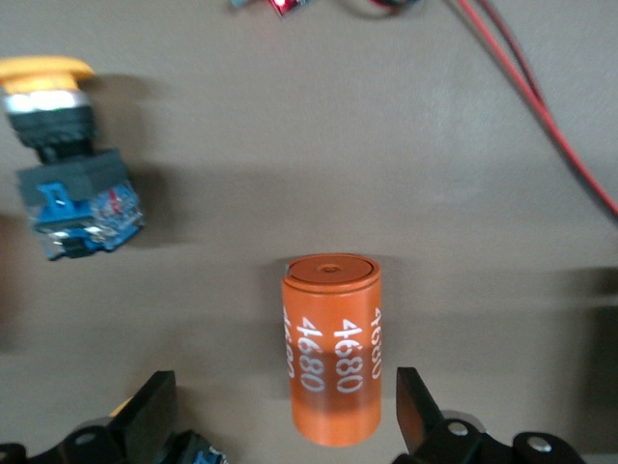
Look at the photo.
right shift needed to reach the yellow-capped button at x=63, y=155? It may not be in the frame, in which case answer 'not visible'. no
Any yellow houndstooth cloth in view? no
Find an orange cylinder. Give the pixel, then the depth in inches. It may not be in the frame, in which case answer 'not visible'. x=333, y=357, 6 inches
